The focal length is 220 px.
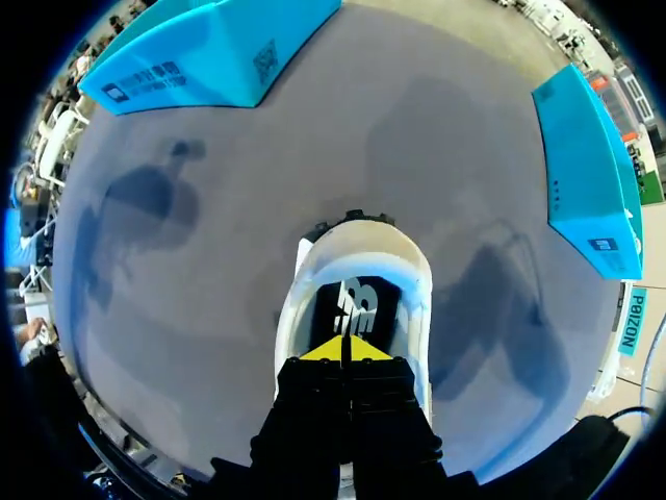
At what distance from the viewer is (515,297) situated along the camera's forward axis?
0.21 metres

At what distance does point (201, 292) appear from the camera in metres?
0.18

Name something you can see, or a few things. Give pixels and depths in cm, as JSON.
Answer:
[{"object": "insole", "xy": [359, 302], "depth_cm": 14.7}]

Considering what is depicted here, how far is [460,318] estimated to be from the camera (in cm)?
20.2

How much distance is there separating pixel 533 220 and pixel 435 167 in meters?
0.17

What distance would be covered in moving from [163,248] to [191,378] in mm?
152

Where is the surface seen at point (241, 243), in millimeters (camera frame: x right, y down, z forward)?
(-97, -12, 185)

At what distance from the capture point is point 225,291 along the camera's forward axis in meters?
0.18

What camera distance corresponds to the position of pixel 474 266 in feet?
0.67

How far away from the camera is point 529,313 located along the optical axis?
212 mm

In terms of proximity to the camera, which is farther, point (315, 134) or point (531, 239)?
point (531, 239)

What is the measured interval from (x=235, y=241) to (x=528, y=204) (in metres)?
0.35

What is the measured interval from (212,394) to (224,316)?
0.11 meters

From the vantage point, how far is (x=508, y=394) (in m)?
0.21

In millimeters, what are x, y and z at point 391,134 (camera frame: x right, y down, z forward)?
(45, -124, 197)

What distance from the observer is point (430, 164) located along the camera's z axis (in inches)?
7.87

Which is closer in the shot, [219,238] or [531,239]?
[219,238]
